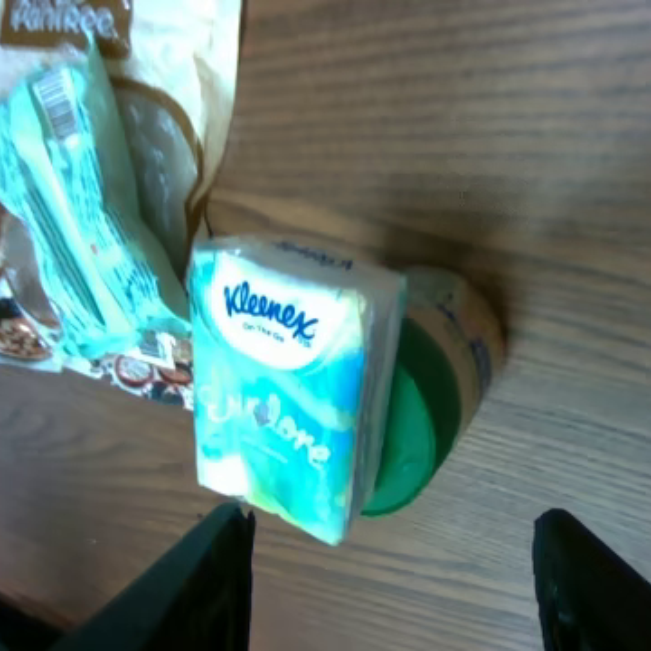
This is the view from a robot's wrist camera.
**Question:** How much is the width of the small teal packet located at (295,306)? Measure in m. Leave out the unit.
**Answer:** 0.052

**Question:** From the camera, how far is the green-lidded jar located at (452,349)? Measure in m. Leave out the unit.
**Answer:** 0.190

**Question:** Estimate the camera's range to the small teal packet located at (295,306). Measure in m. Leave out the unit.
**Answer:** 0.140

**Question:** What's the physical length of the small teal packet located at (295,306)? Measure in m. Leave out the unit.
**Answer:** 0.075

